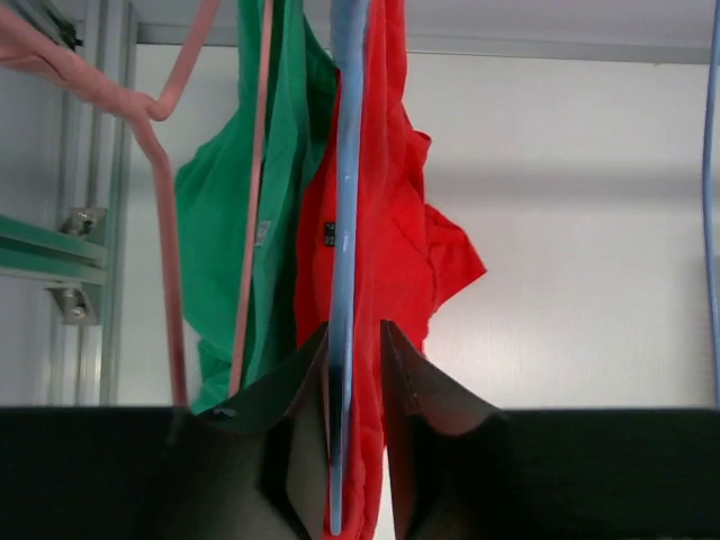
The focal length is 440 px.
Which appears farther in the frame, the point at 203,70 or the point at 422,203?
the point at 203,70

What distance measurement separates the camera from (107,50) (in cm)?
47.9

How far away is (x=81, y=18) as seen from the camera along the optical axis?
51.0 centimetres

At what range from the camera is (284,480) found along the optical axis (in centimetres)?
5.6

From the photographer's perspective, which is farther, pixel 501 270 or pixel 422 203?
pixel 501 270

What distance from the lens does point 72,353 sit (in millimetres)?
439

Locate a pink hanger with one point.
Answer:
(169, 280)

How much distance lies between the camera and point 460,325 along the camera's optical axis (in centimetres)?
51.1

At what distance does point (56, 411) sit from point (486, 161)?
1.803 ft

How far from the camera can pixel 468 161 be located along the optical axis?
0.531 m

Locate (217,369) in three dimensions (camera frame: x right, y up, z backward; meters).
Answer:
(-0.152, -0.097, -0.463)

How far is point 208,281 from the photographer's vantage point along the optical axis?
0.453 metres

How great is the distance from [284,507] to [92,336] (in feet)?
1.494

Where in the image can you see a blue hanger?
(343, 225)

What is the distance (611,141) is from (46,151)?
2.193ft

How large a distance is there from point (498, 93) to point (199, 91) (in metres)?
0.360

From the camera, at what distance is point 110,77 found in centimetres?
47.4

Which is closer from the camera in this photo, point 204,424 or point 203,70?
point 204,424

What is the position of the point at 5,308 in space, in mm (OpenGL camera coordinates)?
(-337, -30, -412)
